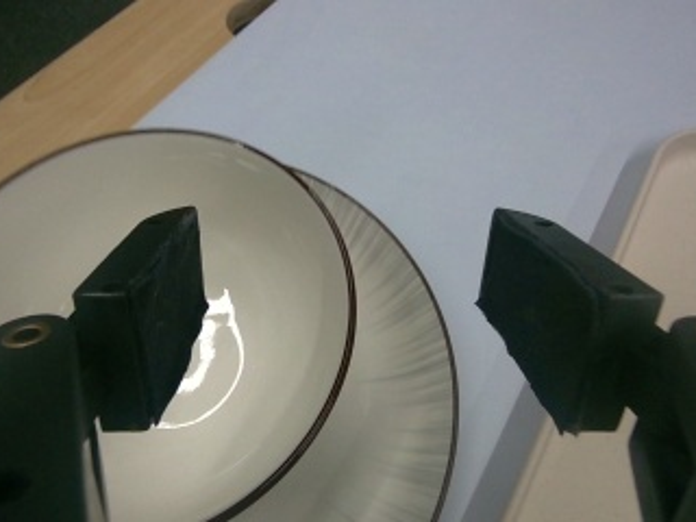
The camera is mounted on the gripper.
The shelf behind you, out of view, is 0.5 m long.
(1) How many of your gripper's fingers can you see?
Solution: Two
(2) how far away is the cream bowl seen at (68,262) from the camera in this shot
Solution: 0.146 metres
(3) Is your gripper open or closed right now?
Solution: My gripper is open.
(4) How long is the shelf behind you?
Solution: 0.5 m
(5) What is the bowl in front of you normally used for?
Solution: Holding or serving food
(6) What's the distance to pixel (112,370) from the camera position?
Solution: 0.070 metres
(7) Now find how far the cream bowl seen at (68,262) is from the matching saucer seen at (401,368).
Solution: 0.119 metres
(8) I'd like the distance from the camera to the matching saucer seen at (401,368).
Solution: 0.172 metres
